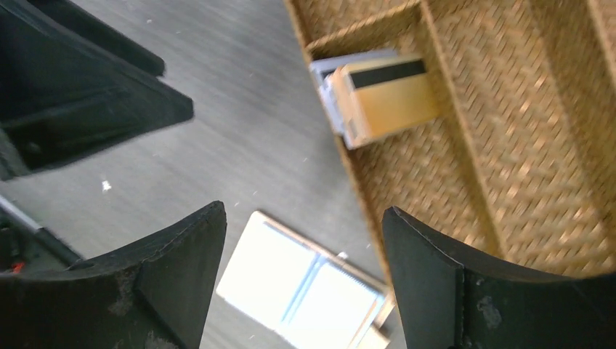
| lateral move to align with the wicker tray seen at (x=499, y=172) (centimeters) | 15.9 to the right |
| fingertip advance needed to reach the wicker tray (centimeters) | 8.4 |
